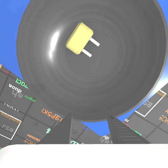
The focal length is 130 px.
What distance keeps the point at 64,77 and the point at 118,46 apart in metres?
0.096

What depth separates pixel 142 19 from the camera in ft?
0.533

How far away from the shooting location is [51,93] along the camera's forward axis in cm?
19.4

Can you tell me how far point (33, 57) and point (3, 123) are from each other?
0.165 metres

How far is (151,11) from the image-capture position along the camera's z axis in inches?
5.81

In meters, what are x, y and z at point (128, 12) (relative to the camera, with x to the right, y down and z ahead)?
(0.055, -0.089, 0.165)

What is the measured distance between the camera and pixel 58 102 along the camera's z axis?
0.637 ft

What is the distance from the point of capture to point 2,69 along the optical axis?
0.704 feet

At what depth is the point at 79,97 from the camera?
21.0cm

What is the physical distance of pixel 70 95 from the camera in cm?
20.8

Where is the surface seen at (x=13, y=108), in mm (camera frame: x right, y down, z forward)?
(-133, 47, 241)

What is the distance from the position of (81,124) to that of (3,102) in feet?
0.500

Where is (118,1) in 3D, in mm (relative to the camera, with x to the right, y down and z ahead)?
(41, -100, 159)

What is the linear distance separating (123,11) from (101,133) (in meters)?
0.211

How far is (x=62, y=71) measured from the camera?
209mm

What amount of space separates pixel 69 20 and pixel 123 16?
72 mm

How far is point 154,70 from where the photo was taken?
0.171m
